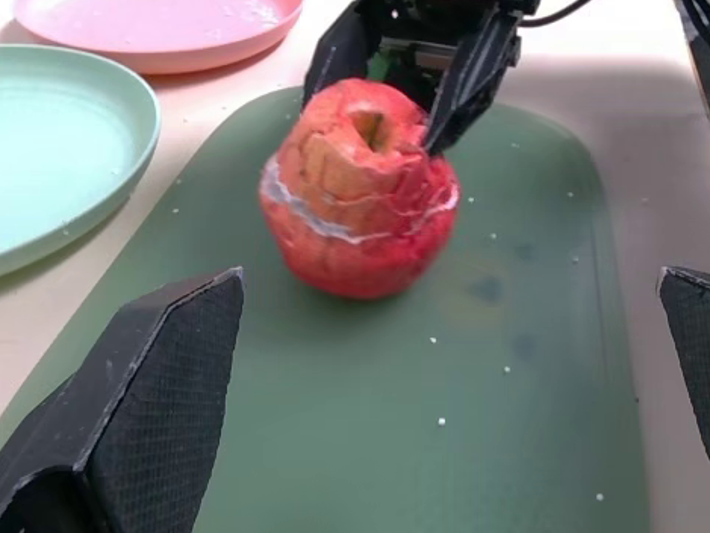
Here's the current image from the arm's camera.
The spot at (46, 370) is at a depth of 0.223 metres.
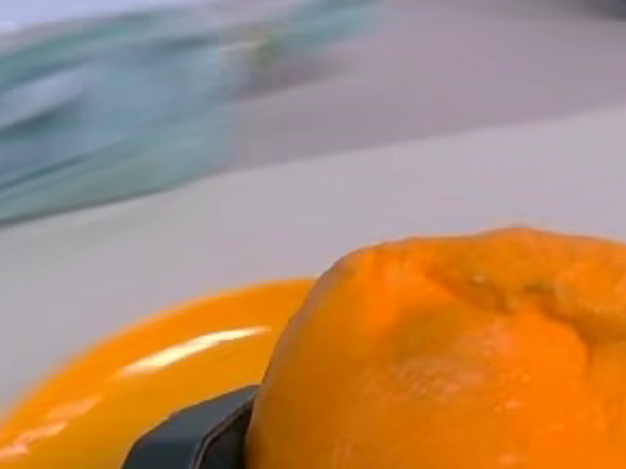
The spot at (138, 1) is at a depth of 0.512 metres.
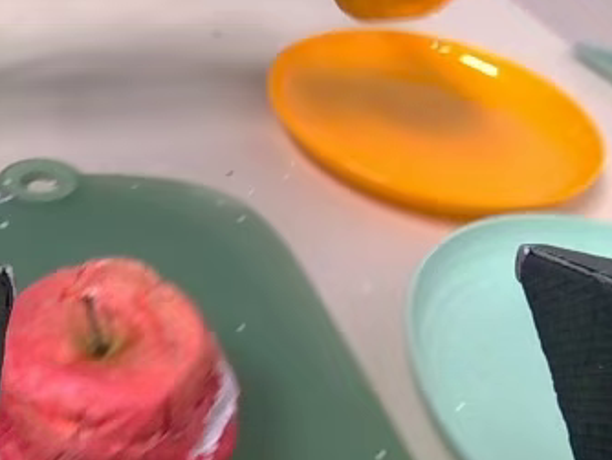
The spot at (301, 52) is at a depth of 0.487 metres.
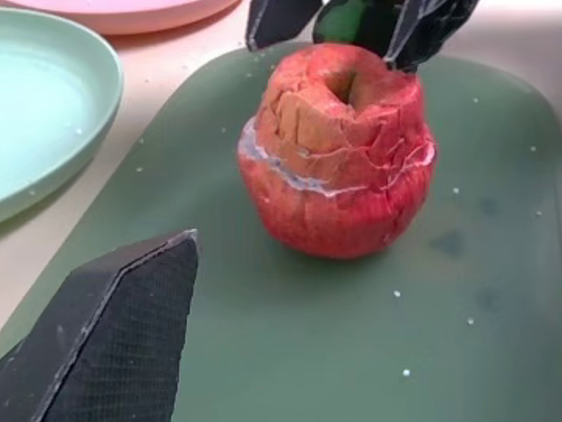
The spot at (120, 309) is at a depth of 0.076 metres.
